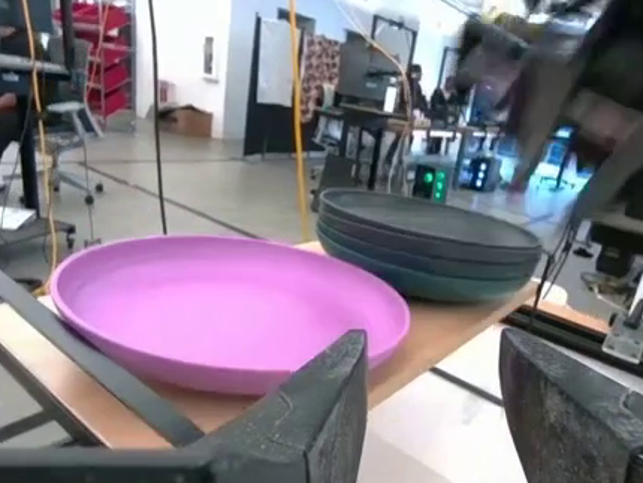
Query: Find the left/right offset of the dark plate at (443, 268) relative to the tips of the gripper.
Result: right by 2.7 cm
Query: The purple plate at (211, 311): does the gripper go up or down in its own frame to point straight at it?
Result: down
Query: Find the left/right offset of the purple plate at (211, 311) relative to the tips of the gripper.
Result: left by 12.6 cm
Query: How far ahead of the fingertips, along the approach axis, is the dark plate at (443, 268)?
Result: 22.9 cm
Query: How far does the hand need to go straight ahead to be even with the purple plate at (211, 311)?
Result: 18.9 cm
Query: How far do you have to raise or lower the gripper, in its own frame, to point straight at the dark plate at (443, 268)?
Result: down by 5.9 cm
